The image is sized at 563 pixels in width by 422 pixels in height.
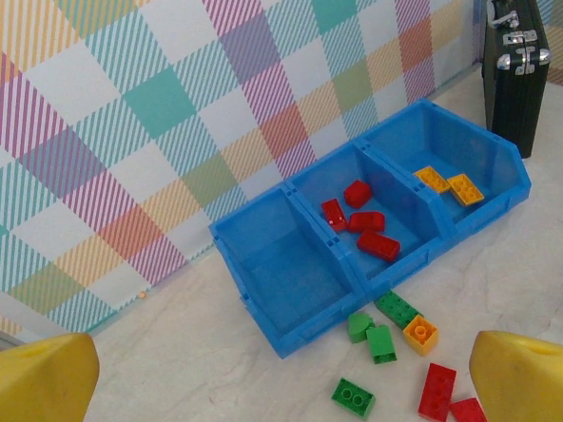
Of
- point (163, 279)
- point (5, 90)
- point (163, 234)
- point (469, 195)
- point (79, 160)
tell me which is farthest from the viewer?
point (163, 279)

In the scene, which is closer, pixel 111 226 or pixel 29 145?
pixel 29 145

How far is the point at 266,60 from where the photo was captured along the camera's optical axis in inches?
25.50

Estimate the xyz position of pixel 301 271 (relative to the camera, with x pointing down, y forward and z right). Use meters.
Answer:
(0.106, 0.657, 0.036)

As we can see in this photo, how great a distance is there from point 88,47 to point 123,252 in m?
0.361

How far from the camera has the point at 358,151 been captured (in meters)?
0.664

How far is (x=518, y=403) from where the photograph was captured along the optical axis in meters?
0.076

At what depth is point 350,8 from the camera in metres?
0.675

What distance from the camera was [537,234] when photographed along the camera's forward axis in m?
0.567

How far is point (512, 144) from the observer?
552 mm

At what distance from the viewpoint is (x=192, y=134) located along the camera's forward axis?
0.650 meters

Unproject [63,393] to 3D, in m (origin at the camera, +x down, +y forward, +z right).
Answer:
(0.039, 0.079, -0.047)

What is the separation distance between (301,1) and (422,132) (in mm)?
327

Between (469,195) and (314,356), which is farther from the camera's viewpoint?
(469,195)

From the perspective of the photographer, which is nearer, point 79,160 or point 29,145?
point 29,145

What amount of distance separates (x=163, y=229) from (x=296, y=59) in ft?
1.327

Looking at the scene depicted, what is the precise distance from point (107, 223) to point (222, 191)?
0.711 ft

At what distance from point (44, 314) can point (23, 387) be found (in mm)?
747

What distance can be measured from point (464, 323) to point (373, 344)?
0.132 metres

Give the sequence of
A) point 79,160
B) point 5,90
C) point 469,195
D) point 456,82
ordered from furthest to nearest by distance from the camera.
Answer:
1. point 456,82
2. point 469,195
3. point 79,160
4. point 5,90

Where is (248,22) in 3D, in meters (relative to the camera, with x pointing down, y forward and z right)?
(-0.304, 0.597, -0.053)

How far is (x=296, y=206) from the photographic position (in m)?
0.611

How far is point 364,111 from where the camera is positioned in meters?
0.822
